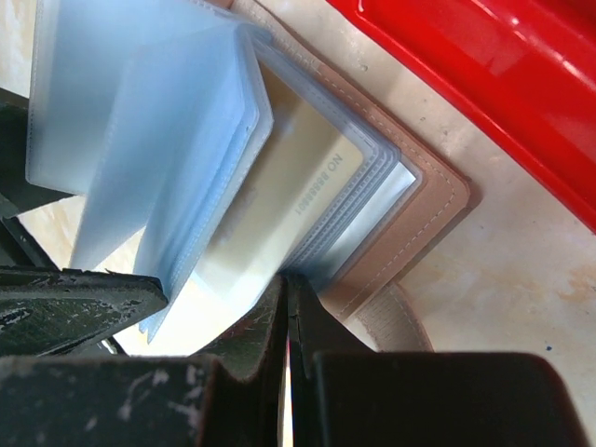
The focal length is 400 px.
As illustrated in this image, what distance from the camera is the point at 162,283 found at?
0.133 metres

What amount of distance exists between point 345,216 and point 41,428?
10.3 cm

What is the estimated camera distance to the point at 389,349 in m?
0.140

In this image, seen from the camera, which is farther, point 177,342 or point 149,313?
point 177,342

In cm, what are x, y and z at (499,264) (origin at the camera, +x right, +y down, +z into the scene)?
(5.7, 1.1, 11.3)

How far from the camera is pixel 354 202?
0.123 meters

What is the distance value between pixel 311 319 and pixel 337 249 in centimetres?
3.9

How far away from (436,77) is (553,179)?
29 millimetres

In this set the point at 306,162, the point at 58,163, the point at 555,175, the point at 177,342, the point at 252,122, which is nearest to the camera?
the point at 555,175

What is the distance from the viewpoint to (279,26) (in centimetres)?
13.1

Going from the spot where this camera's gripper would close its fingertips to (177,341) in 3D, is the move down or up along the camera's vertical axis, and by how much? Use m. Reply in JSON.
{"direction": "down", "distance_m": 0.041}

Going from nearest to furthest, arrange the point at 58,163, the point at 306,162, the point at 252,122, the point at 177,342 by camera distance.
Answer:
the point at 252,122 → the point at 306,162 → the point at 58,163 → the point at 177,342

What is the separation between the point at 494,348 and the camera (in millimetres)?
120

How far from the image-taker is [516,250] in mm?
110

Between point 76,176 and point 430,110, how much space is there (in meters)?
0.141

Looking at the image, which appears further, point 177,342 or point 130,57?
point 177,342

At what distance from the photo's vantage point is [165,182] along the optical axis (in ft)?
0.511

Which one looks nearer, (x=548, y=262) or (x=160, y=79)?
(x=548, y=262)

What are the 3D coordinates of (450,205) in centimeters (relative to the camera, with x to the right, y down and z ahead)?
(4.3, -0.5, 11.3)

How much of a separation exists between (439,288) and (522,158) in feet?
0.196

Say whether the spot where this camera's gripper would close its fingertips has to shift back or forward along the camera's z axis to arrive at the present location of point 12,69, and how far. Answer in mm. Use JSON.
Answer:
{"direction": "forward", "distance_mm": 83}

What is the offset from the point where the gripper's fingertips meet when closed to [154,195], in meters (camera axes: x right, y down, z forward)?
(-0.054, -0.033, 0.010)

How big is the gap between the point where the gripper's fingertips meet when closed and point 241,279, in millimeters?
19

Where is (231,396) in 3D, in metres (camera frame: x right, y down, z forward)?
(-0.006, 0.015, 0.036)

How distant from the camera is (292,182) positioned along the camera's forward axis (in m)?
0.128

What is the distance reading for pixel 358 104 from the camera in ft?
0.400

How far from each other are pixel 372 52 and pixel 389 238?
2.18 inches
